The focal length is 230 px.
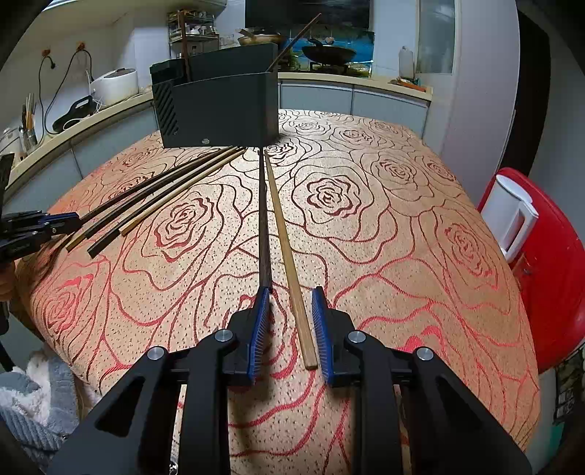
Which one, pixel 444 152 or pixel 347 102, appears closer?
pixel 444 152

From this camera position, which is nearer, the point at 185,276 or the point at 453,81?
the point at 185,276

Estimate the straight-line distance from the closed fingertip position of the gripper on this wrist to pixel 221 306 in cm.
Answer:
4.3

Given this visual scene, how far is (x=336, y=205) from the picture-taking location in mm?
203

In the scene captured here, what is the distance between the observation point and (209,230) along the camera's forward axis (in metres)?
0.18

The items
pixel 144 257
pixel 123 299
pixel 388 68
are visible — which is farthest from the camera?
pixel 388 68

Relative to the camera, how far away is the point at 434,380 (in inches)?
1.92

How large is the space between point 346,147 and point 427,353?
0.32 meters

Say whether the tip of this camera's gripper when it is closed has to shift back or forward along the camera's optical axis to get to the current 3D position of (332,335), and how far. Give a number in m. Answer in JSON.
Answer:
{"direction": "back", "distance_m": 0.051}

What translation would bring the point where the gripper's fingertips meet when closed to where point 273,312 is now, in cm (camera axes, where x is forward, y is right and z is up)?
(-0.4, -1.1, -0.6)

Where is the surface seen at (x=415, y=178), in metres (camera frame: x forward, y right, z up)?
(0.257, 0.165, 0.081)

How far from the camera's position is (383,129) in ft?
1.41

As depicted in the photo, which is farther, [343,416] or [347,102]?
[347,102]

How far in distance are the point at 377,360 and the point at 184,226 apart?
177mm

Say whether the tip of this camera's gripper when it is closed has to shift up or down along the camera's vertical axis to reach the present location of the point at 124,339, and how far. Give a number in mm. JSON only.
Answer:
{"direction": "down", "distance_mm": 26}

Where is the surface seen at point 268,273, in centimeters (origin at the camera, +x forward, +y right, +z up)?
(14.3, -1.4, -2.1)

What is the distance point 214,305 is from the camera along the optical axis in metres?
0.13

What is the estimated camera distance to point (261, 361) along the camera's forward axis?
10.3cm

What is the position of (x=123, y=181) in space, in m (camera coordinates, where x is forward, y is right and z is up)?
(0.258, -0.248, 0.086)

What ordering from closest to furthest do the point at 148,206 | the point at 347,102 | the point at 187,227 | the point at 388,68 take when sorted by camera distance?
the point at 187,227, the point at 148,206, the point at 347,102, the point at 388,68

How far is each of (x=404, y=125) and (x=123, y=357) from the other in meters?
1.24

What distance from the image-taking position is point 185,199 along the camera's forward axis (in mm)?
211

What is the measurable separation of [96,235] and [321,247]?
0.746ft

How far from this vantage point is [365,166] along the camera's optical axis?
0.887 feet

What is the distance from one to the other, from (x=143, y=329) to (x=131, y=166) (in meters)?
0.32

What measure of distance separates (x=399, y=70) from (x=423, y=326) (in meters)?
1.70

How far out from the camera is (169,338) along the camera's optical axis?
0.11 metres
